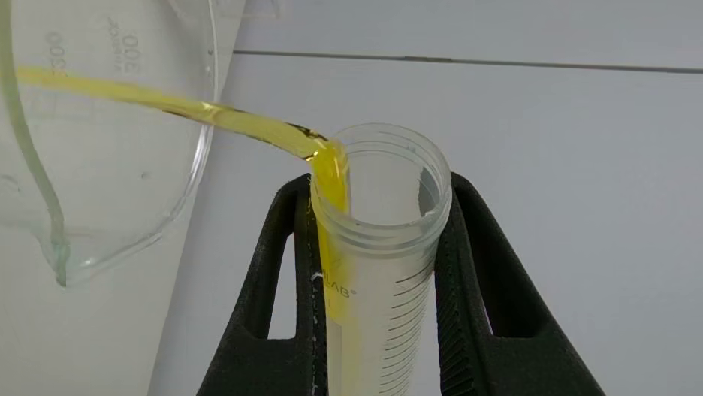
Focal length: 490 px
farthest of the point at <70, 235> and the point at <519, 57> - the point at <519, 57>
camera proximity the point at <103, 243> vs the point at <449, 43> - the point at <103, 243>
the point at <519, 57> distance from the point at <638, 283> - 20.7 cm
the point at <671, 300> distance from lens - 34.8 cm
the point at <626, 380> depth value - 33.1 cm
estimated depth of the point at <638, 283> - 35.4 cm
